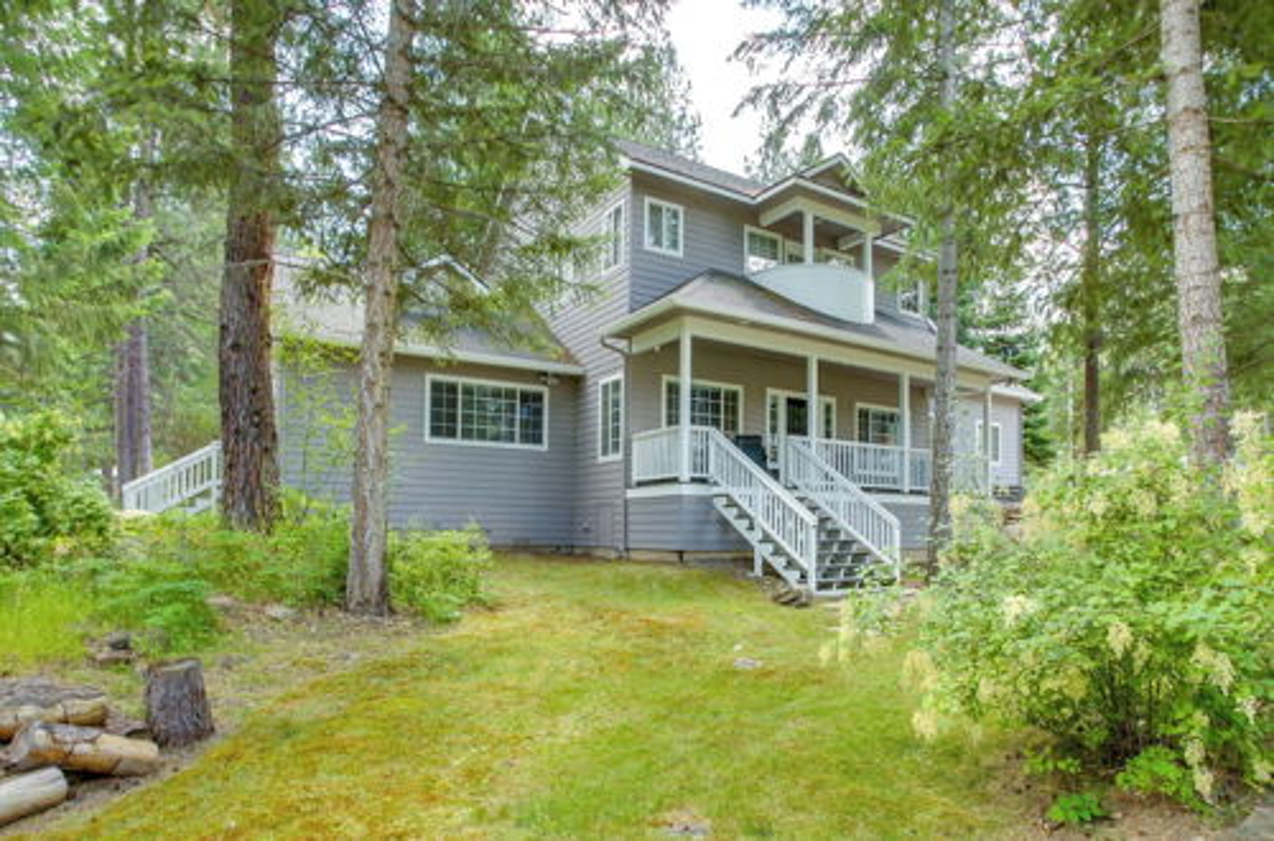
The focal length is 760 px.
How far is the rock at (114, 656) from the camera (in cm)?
448.8
